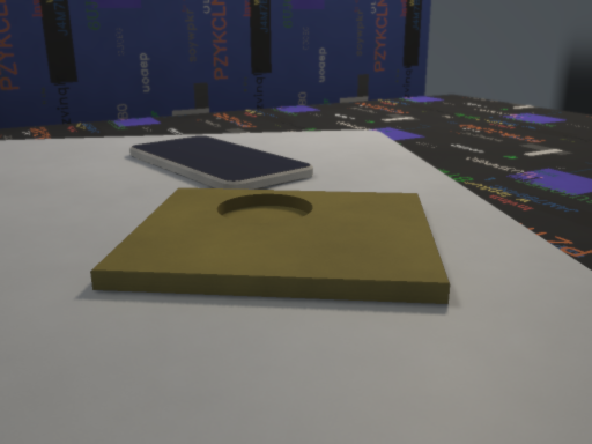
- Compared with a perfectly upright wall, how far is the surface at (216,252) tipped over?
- Approximately 90°
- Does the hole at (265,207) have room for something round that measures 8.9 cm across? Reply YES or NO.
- NO
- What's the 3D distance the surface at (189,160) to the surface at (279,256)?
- Approximately 20.0 cm
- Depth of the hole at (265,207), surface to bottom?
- Approximately 0.7 cm
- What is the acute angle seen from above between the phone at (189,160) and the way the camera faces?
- Approximately 40°
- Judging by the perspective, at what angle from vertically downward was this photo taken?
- Approximately 71°
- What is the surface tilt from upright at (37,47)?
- Approximately 0°
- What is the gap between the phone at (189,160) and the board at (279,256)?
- Approximately 1.9 cm
